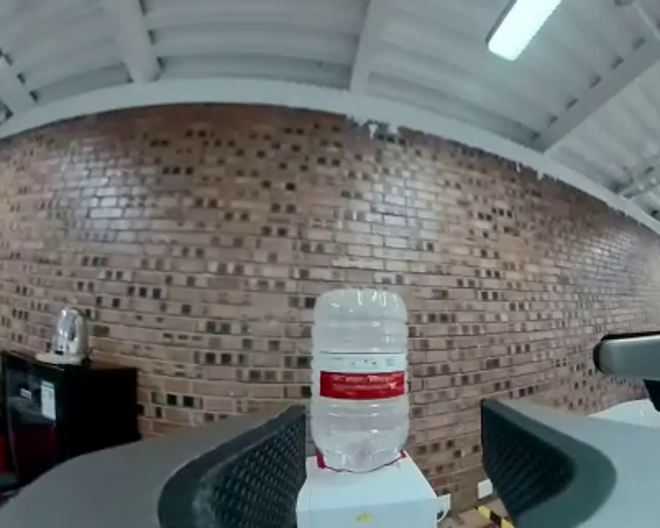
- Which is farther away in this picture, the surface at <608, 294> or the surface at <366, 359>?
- The surface at <608, 294> is further.
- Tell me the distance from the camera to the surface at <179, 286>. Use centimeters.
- Close to 102.7 centimeters.
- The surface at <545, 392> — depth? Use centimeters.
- It's roughly 95.4 centimeters from the lens.
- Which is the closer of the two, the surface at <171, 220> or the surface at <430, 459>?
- The surface at <430, 459>.
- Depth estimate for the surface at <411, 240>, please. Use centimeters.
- Close to 116.7 centimeters.
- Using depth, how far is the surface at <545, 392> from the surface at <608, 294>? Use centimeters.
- Just about 117.6 centimeters.
